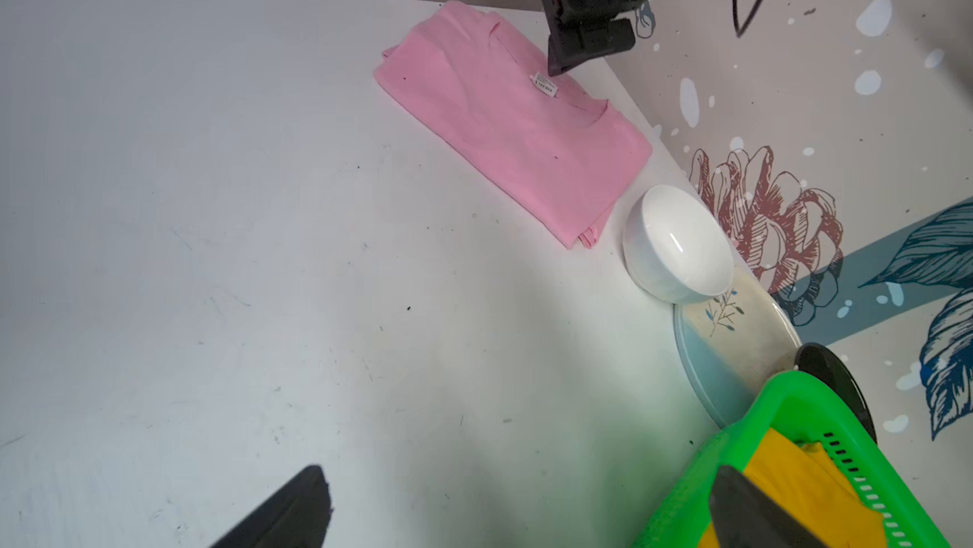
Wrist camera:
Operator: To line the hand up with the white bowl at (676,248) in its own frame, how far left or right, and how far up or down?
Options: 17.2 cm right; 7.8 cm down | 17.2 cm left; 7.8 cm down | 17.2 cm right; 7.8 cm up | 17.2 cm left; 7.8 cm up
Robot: 17.2 cm right; 7.8 cm down
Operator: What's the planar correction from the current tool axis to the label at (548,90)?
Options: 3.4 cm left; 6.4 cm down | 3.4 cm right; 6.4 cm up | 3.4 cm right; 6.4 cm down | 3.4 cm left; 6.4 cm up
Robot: 3.4 cm right; 6.4 cm up
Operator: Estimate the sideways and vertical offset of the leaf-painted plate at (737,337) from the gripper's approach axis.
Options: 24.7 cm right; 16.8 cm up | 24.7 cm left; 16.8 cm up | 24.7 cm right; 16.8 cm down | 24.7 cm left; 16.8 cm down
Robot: 24.7 cm right; 16.8 cm down
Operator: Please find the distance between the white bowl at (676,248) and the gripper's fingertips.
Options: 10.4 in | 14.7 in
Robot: 14.7 in
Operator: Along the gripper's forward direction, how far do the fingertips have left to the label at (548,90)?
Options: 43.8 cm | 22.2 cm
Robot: 43.8 cm
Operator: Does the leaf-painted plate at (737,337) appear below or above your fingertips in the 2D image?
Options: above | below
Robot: above
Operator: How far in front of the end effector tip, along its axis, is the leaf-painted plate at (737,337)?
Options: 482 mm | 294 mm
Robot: 294 mm
